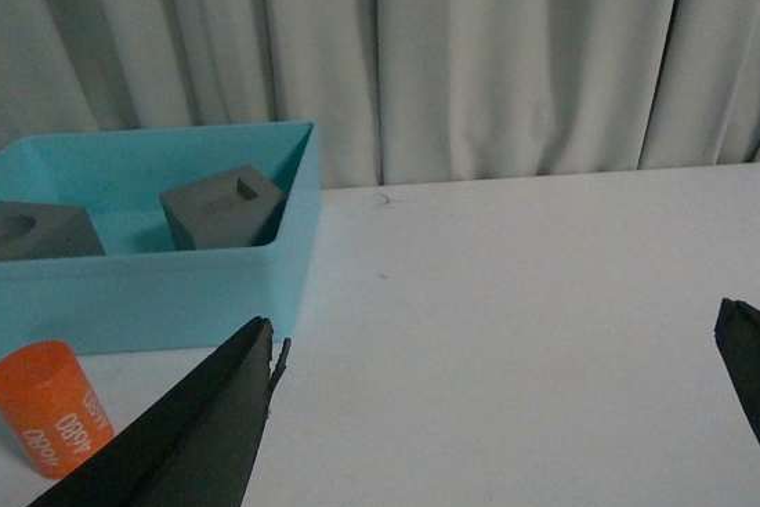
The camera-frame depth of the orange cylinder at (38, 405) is 31.8 cm.
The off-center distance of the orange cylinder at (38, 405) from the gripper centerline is 23.7 cm to the left.
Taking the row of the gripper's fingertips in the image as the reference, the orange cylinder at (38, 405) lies below it.
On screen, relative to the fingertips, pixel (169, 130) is higher.
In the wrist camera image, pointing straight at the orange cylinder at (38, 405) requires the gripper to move down.
